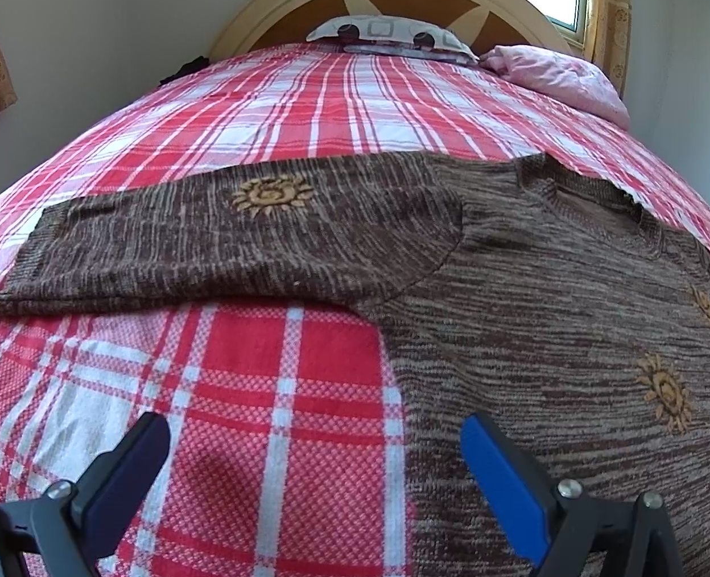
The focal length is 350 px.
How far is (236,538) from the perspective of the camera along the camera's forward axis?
0.083 metres

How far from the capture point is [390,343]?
143mm

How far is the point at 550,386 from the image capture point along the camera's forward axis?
13.2cm

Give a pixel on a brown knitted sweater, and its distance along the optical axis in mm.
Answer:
(578, 326), 157 mm

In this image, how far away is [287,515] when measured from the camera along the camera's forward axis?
0.091 m

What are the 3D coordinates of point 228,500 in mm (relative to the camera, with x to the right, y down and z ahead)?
(-40, 69, 92)

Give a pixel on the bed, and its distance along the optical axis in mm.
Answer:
(265, 98), 468 mm

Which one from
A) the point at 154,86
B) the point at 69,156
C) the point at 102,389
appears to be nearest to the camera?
the point at 102,389

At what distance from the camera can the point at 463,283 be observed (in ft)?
0.563

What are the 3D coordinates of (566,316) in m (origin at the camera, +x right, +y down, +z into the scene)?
(0.114, 0.012, 0.162)

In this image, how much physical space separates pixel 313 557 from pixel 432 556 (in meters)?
0.037

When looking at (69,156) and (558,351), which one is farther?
(69,156)

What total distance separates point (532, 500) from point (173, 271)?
16.6 centimetres

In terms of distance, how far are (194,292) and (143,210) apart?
0.115 m

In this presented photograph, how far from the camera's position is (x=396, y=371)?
0.134 m

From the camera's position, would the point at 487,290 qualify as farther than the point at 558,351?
Yes

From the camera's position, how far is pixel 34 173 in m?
0.298

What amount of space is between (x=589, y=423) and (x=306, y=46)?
4.786 feet

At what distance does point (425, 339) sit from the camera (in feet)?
0.467
